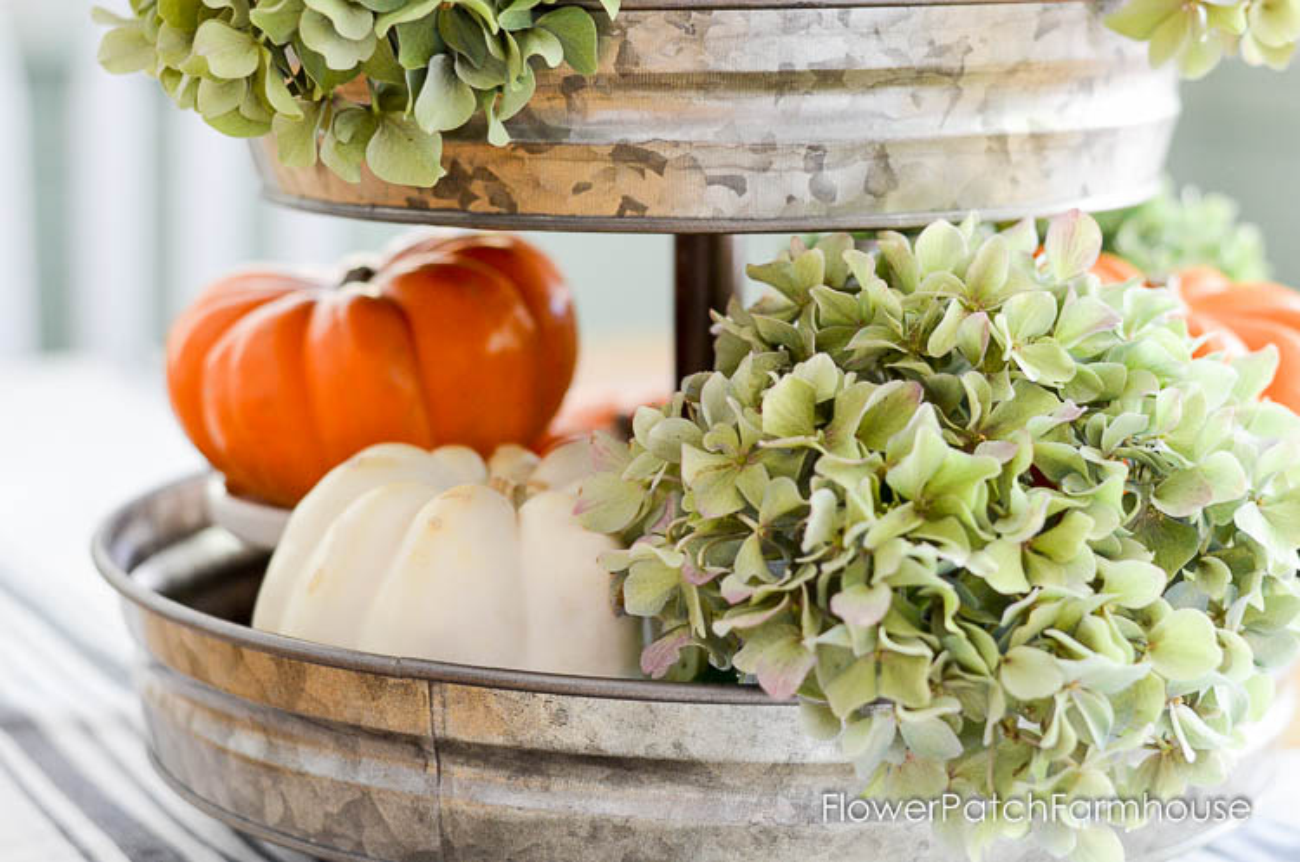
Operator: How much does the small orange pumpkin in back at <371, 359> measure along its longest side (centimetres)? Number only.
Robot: 12.0
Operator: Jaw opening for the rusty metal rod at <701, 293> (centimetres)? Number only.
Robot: 1.6
